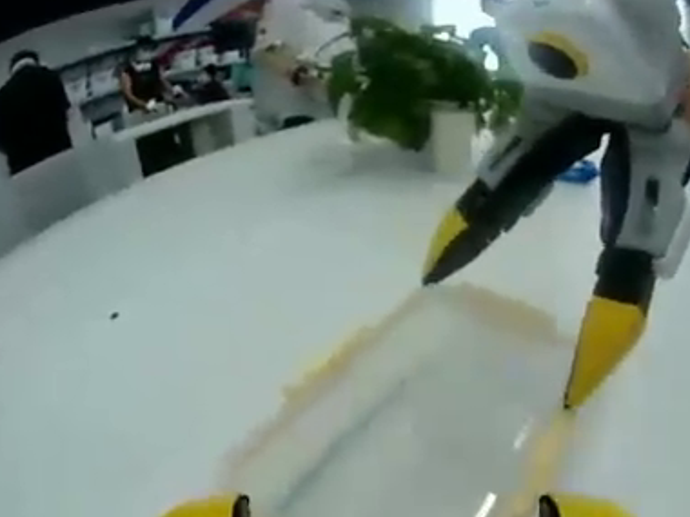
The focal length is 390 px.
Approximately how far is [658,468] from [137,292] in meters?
0.516

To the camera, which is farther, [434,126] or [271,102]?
[271,102]

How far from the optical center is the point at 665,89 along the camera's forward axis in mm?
99

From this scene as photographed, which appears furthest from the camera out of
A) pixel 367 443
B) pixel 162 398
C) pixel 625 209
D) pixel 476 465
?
pixel 162 398

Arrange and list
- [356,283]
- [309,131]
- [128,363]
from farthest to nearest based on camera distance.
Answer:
[309,131] > [356,283] > [128,363]

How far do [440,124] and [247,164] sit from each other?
44.6 cm

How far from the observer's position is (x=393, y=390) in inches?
9.81

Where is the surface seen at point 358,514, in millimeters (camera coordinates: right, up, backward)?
(4, -133, -172)

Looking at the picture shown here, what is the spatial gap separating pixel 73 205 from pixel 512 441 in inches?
103.46

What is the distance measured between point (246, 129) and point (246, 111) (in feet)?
0.492

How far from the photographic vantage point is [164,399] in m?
0.260

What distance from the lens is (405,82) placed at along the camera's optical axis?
1.906 feet

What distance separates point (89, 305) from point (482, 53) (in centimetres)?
70.5

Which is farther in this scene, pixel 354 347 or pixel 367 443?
pixel 354 347

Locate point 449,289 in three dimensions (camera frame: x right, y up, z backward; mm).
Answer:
(97, -28, -349)

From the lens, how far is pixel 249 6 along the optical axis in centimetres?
417.4

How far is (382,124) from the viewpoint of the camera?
2.201 ft

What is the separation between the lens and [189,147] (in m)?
3.221

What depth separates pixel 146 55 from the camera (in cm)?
371.3

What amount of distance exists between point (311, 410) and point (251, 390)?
51mm

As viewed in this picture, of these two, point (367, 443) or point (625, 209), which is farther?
point (367, 443)

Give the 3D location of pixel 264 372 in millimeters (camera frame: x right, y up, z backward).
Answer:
(-62, -84, -279)

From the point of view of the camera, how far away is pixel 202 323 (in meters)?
0.341
